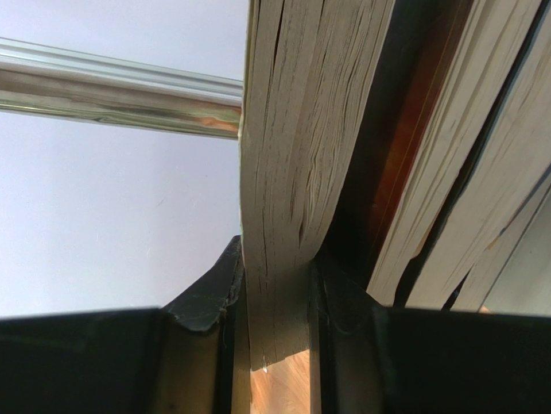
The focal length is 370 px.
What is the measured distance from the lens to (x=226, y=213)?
87.3 centimetres

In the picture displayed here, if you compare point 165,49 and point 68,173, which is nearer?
point 165,49

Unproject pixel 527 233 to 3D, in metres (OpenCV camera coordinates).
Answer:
(0.092, 0.010, 0.131)

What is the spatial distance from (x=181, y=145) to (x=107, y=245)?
0.276 meters

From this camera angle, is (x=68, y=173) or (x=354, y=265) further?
(x=68, y=173)

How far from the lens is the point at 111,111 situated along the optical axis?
0.221 m

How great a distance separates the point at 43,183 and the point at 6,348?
87.0 centimetres

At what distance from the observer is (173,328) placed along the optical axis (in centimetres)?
4.3

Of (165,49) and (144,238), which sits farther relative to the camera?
(144,238)

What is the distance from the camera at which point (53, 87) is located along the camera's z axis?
0.208 meters

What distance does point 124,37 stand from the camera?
655 mm

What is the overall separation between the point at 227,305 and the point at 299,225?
32mm

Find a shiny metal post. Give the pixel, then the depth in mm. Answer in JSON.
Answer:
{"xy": [78, 91], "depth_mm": 211}

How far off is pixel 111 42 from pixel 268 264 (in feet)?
2.342

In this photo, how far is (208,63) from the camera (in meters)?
0.748

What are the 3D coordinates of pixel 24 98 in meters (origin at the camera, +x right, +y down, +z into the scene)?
(-0.140, -0.060, 0.208)

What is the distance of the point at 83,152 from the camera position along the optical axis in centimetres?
78.2

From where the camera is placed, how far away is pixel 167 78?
786 mm
